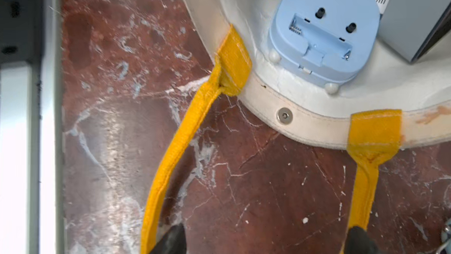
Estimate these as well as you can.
- Horizontally in the camera view, the space between the yellow handle near (175, 148) and the light blue alarm clock near (324, 33) lies on which side of the light blue alarm clock near (324, 33), right or left?
- left
- From the viewpoint of someone standing in front of the camera but facing away from the lens, on which side, left or right, does the yellow handle near (175, 148) sit relative to the light blue alarm clock near (324, 33)?
- left
- Cutting the print down the middle and keeping only the right piece, would you still have most of the canvas bag near (321, 124)?
- yes
